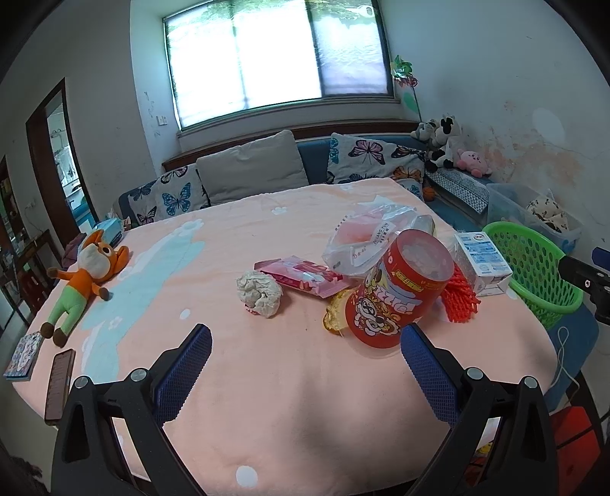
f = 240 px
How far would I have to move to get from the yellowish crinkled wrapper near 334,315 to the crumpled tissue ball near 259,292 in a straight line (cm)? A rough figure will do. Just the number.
10
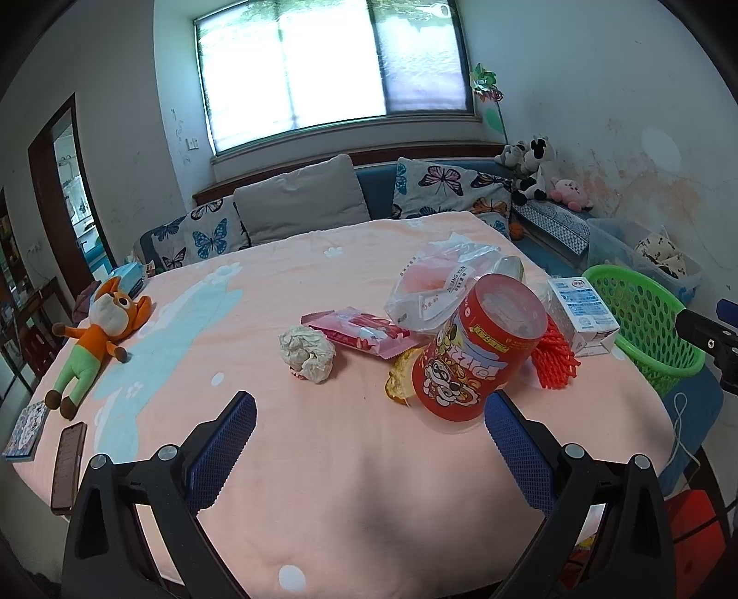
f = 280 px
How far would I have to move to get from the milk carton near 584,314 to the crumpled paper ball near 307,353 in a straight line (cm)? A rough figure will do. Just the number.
30
